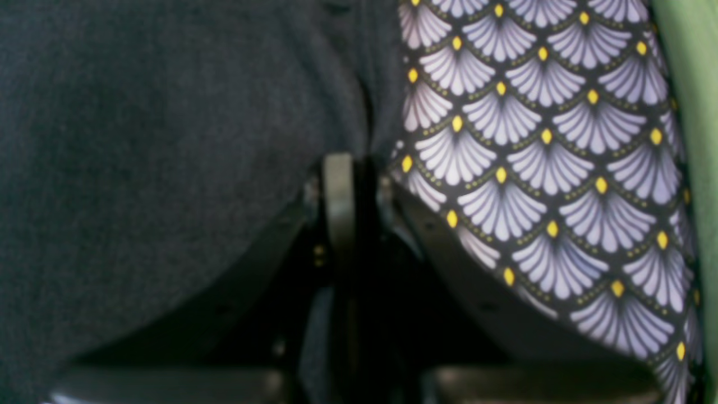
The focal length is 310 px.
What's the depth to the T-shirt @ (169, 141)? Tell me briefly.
About 0.127 meters.

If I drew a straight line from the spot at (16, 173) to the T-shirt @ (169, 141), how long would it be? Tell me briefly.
It's about 0.058 meters.

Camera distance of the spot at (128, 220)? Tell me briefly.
Its depth is about 0.119 meters.

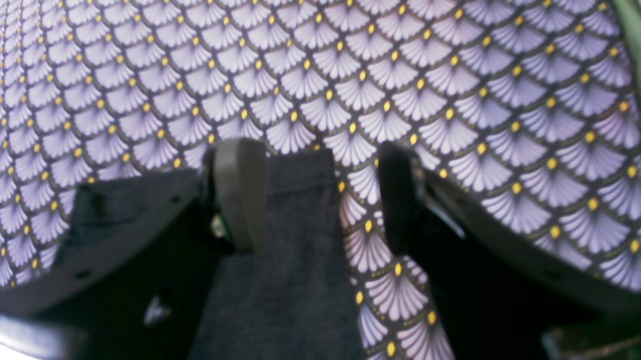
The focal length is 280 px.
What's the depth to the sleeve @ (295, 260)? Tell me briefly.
About 0.154 meters.

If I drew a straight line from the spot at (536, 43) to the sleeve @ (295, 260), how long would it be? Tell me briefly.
It's about 0.201 meters.

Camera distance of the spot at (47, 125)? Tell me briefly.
Its depth is about 0.203 meters.

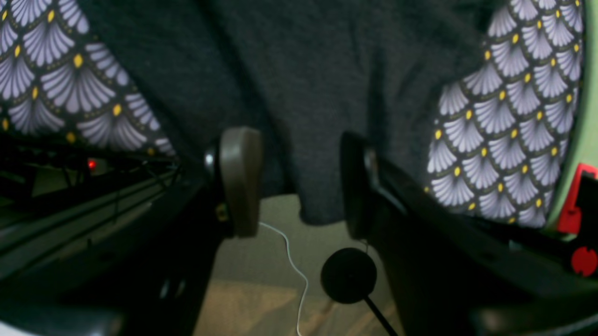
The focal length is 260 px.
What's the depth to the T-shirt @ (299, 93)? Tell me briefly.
About 0.146 meters.

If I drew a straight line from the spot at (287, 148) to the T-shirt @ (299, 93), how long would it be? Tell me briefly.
It's about 0.032 meters.

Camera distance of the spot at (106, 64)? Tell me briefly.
Its depth is about 0.134 meters.

